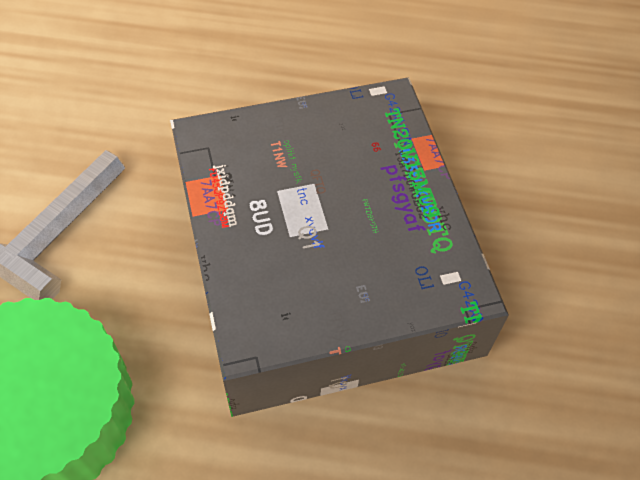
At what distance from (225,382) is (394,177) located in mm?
75

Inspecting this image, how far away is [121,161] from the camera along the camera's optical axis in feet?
0.823

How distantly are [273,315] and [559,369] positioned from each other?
0.282 feet

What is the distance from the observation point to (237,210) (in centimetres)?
21.5

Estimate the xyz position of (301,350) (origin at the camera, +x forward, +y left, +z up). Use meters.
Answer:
(0.194, 0.005, -0.027)

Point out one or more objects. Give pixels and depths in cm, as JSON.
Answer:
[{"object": "hex key", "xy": [51, 227], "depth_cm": 23.6}]

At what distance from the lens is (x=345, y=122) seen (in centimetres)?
23.2

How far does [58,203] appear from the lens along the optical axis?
0.784ft

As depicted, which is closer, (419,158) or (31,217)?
(419,158)

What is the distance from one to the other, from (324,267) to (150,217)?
70mm

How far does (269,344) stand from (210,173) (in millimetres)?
55

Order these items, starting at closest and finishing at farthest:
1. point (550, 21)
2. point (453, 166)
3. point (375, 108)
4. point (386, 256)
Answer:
point (386, 256) → point (375, 108) → point (453, 166) → point (550, 21)

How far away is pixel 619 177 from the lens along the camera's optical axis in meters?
0.259

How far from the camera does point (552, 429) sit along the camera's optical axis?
0.214 m

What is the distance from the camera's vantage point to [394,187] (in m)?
0.220

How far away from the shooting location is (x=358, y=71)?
0.923 ft

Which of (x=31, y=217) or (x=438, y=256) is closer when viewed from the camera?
(x=438, y=256)

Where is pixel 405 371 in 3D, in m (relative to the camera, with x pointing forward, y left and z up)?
(0.218, -0.024, -0.037)
